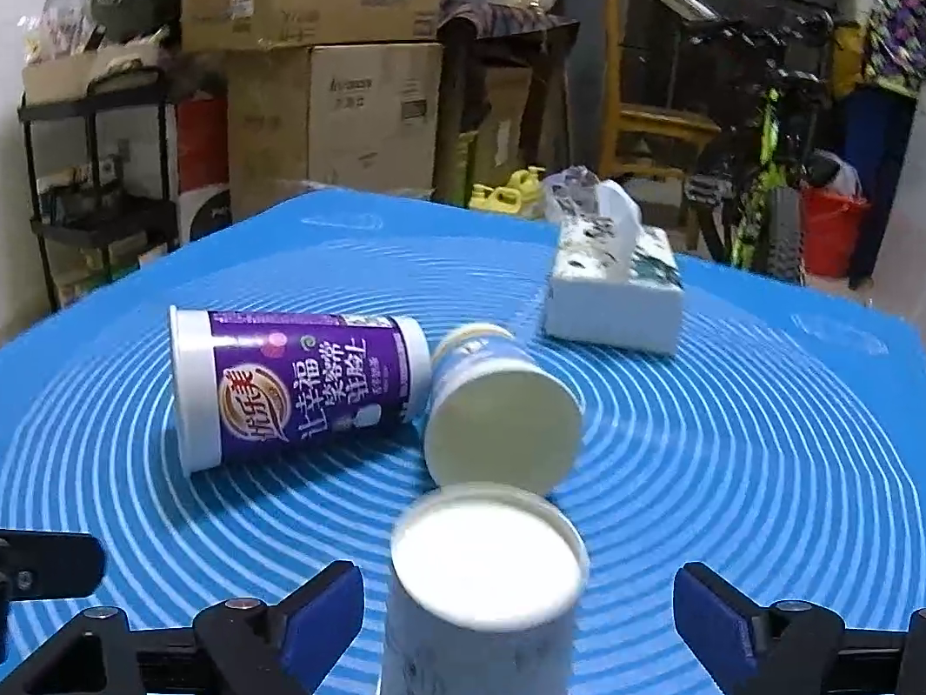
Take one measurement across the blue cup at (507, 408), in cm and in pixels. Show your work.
Physical size ≈ 6.7 cm
Opposite edges: (427, 400), (582, 417)
Size in pixels = √((582 − 427)² + (417 − 400)²) = 156 px
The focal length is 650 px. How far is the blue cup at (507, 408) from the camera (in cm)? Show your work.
Distance from the camera = focal length × physical size ÷ size in pixels = 650 × 6.7 ÷ 156 = 27.9 cm
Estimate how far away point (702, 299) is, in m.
0.54
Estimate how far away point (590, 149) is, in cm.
220.6
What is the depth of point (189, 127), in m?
1.05
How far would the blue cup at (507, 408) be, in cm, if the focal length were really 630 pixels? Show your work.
Distance from the camera = focal length × physical size ÷ size in pixels = 630 × 6.7 ÷ 156 = 27.1 cm
